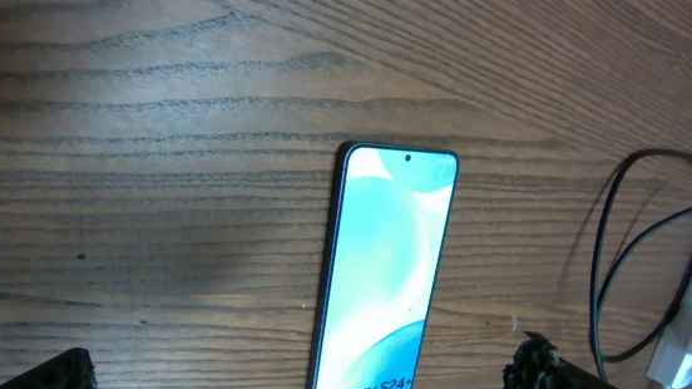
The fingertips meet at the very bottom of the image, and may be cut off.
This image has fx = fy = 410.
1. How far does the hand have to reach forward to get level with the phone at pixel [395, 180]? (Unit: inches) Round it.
~5 inches.
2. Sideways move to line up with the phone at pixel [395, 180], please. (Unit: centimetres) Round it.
Right 5 centimetres.
